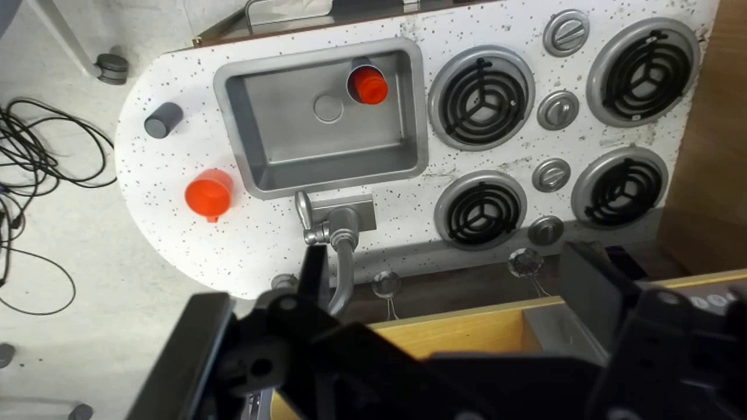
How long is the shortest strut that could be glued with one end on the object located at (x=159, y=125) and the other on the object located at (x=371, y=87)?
204 millimetres
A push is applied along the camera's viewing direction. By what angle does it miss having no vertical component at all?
60 degrees
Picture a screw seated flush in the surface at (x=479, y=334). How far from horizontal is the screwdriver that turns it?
79 degrees
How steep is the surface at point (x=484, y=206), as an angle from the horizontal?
1 degree
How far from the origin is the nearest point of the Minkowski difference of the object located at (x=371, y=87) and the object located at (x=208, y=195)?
198 millimetres
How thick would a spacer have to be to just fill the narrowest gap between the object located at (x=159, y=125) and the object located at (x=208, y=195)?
65 millimetres
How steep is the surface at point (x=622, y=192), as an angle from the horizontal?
4 degrees
